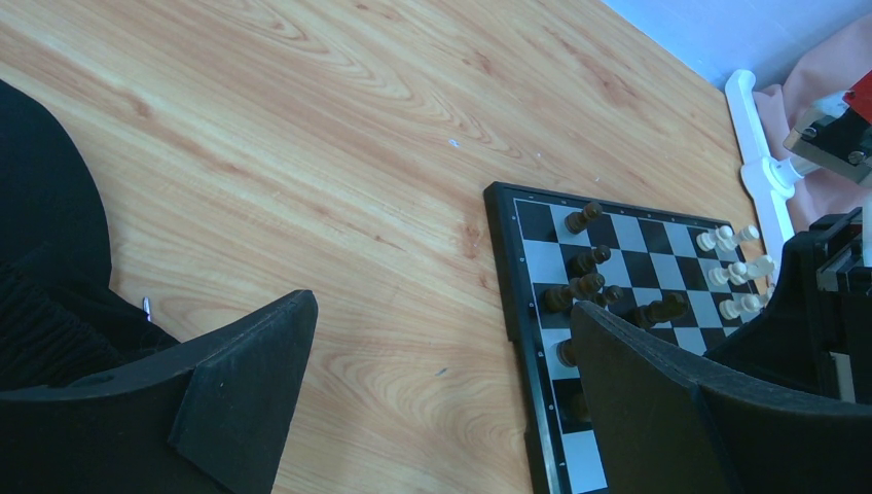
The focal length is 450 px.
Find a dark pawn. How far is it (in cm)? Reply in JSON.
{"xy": [579, 218], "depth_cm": 32.3}
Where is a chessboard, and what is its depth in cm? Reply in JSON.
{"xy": [658, 265], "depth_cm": 36.1}
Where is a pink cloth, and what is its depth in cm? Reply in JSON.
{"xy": [831, 67], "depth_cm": 52.2}
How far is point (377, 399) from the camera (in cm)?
23.7
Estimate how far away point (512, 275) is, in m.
0.291
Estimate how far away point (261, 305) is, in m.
0.230
